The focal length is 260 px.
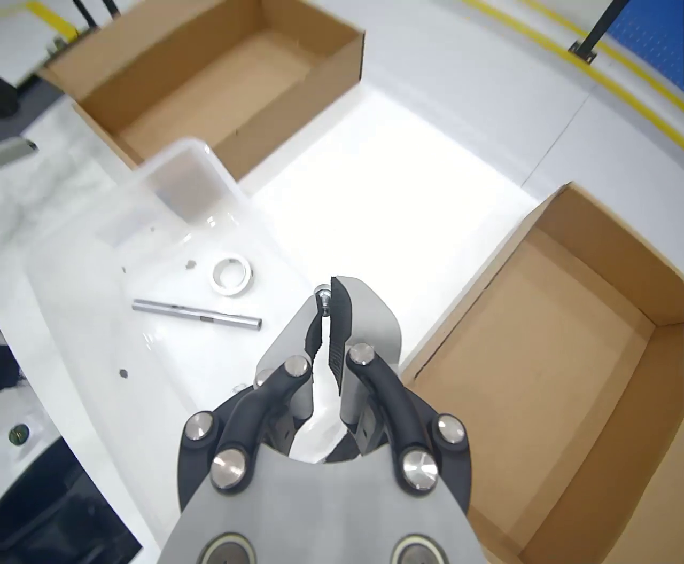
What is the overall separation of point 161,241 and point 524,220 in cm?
43.2

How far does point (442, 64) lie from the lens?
1.153 metres

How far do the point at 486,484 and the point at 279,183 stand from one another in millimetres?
406

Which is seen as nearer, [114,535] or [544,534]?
[544,534]

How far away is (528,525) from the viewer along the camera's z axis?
9.03 inches

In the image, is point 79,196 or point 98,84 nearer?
point 98,84

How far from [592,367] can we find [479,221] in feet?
0.672

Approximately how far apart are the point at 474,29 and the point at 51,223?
6.315 ft

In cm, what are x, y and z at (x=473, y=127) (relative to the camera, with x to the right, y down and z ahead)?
(62.3, -68.0, 105.5)

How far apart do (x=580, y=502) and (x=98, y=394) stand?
437 mm

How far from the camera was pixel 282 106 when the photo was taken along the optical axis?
0.299 metres

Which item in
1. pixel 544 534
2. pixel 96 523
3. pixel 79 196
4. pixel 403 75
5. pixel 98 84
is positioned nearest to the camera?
pixel 544 534

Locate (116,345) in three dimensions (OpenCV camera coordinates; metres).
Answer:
(-0.210, 0.060, 0.249)

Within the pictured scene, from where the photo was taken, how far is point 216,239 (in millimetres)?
315

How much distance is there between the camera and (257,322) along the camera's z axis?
28.0cm

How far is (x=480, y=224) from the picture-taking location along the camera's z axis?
312 millimetres

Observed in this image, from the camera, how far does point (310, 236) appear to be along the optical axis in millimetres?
315

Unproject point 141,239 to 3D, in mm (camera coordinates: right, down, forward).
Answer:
(-211, -51, 283)

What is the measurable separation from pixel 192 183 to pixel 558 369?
441mm

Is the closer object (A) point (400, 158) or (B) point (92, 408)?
(B) point (92, 408)

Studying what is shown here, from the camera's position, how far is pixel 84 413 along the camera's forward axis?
0.899 ft

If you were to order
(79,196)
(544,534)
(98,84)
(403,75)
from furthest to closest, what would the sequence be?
1. (403,75)
2. (79,196)
3. (98,84)
4. (544,534)

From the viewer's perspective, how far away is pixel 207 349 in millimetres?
284
